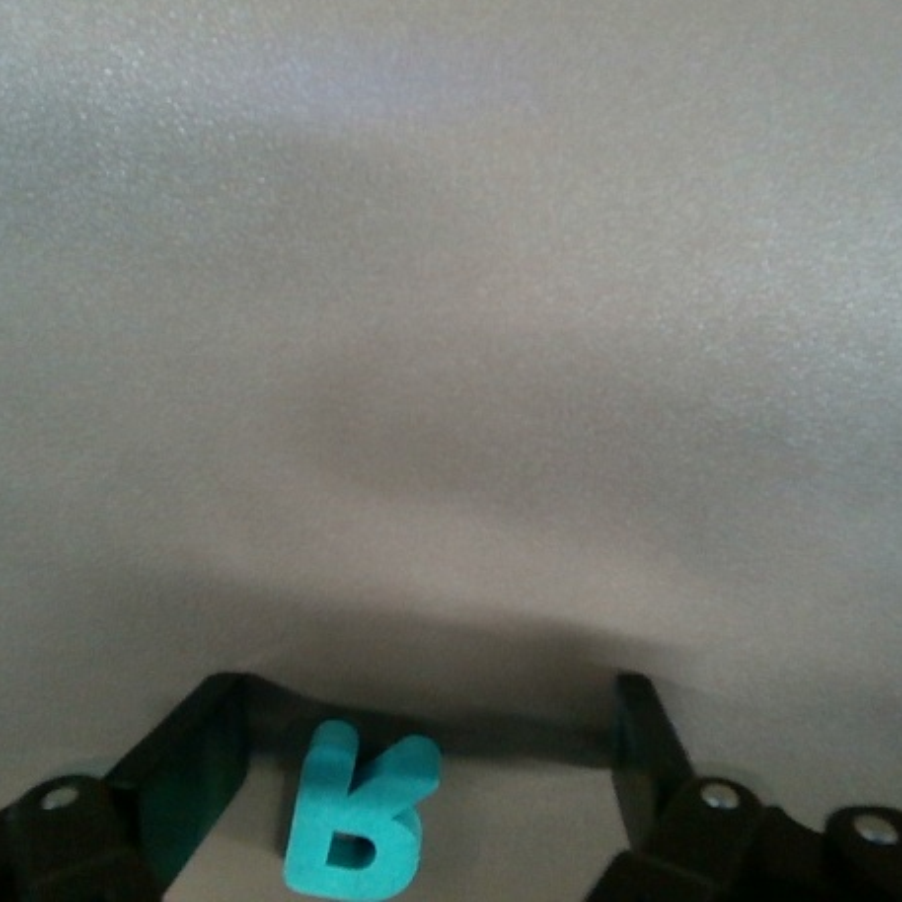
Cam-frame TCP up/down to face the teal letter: Down
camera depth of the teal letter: 148 millimeters
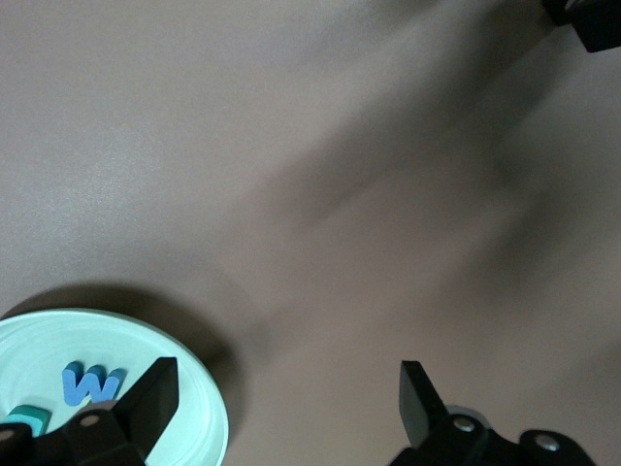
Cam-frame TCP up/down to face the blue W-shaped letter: Down
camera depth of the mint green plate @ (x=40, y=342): 260 millimeters
